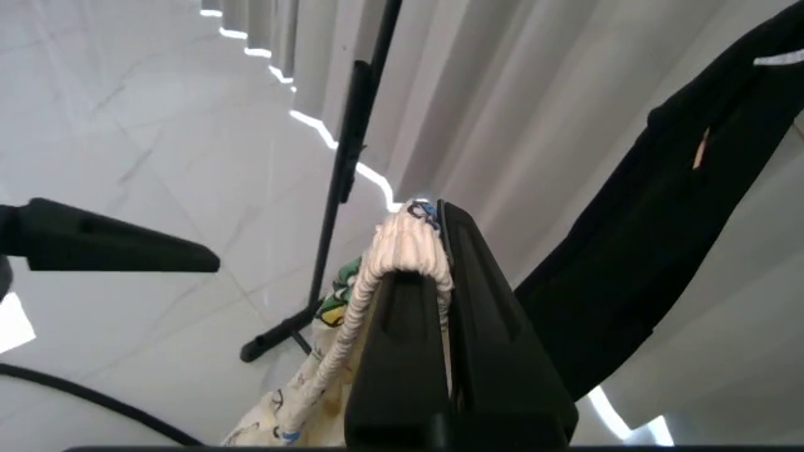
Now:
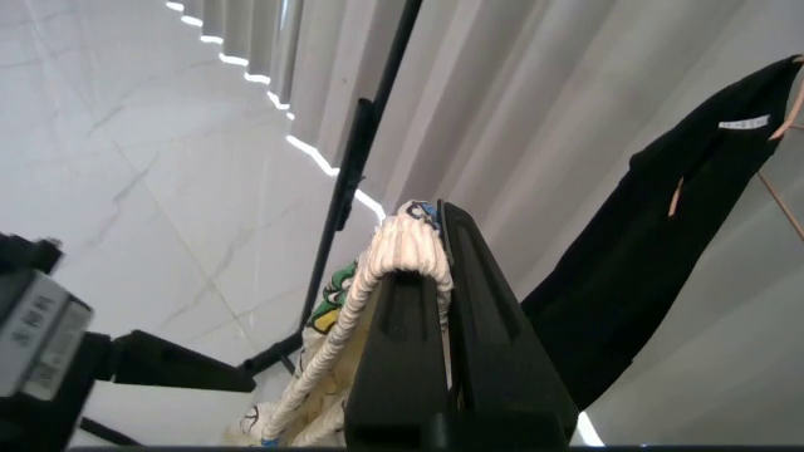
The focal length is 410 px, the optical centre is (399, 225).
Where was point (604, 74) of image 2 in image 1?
[620, 25]
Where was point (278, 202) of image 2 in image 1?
[284, 178]
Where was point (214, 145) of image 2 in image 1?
[217, 122]
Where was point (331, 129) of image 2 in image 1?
[333, 100]
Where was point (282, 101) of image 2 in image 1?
[285, 74]
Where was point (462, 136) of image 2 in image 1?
[470, 101]
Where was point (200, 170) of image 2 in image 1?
[204, 147]
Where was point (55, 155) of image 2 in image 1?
[60, 137]
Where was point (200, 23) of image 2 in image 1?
out of view
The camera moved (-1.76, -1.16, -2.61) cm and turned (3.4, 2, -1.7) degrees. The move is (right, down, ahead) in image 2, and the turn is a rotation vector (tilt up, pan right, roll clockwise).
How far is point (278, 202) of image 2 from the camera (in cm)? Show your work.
Match in image 1: (284, 178)
Lens distortion: small
Corrected for the turn = (284, 178) rotated by (-3.4, -2, 1.7) degrees = (270, 199)
Disparity in x = 270 − 278 = -8 px, too small to triangulate
Estimated depth ≈ 139.1 cm
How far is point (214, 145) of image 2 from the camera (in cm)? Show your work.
Match in image 1: (217, 122)
Lens distortion: small
Corrected for the turn = (217, 122) rotated by (-3.4, -2, 1.7) degrees = (205, 141)
Disparity in x = 205 − 214 = -9 px, too small to triangulate
Estimated depth ≈ 148.6 cm
